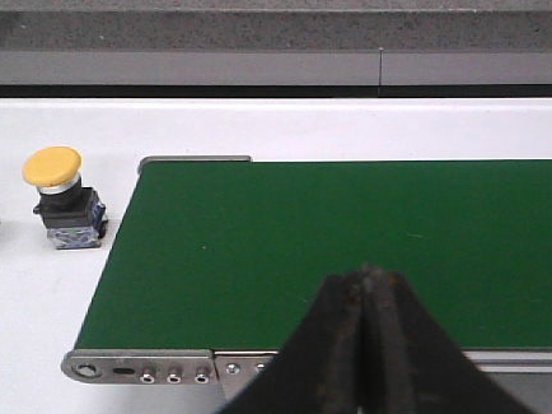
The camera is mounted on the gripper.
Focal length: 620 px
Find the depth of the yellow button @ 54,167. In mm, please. 430 mm.
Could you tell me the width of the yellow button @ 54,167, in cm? 4 cm.
